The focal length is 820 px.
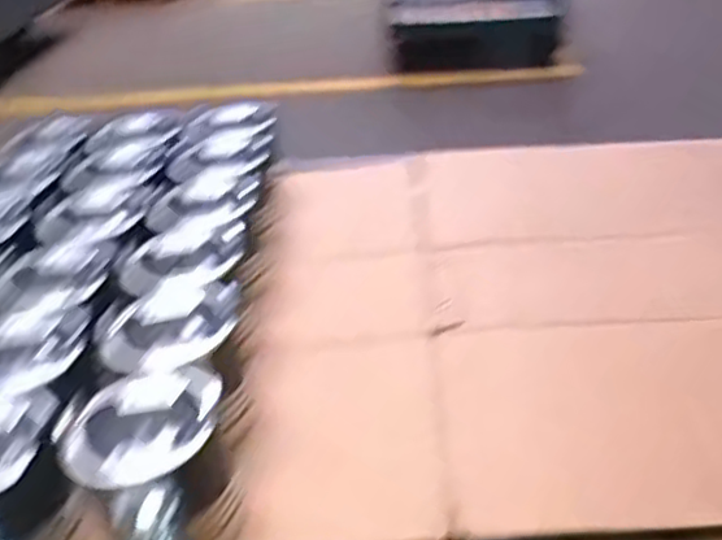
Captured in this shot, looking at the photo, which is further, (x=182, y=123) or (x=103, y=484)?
(x=182, y=123)

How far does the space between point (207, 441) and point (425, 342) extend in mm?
272

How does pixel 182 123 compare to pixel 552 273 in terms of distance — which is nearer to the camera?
pixel 552 273

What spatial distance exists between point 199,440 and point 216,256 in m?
0.26

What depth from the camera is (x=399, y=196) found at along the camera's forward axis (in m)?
1.03

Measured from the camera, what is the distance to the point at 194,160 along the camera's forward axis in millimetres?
920

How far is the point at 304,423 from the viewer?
0.68m

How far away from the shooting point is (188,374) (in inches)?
22.59

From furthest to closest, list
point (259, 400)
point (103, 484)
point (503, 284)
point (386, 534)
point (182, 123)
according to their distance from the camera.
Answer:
1. point (182, 123)
2. point (503, 284)
3. point (259, 400)
4. point (386, 534)
5. point (103, 484)

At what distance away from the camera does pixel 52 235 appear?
0.79m

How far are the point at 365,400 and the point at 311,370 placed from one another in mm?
62

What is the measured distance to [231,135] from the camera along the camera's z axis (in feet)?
3.17

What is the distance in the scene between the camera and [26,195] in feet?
2.92

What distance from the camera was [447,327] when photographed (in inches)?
30.04

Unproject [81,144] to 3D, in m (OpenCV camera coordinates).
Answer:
(-0.324, -0.145, 0.971)

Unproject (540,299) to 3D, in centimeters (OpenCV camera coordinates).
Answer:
(17.3, 2.8, 78.3)

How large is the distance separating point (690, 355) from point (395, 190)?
17.23 inches

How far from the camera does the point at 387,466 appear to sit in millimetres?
639

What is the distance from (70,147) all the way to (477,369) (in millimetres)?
548

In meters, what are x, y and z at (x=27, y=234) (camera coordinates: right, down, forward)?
(-0.317, -0.033, 0.794)

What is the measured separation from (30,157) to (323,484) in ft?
1.88

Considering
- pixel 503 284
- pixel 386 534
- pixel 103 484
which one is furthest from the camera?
pixel 503 284

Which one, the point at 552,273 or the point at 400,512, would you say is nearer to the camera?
the point at 400,512
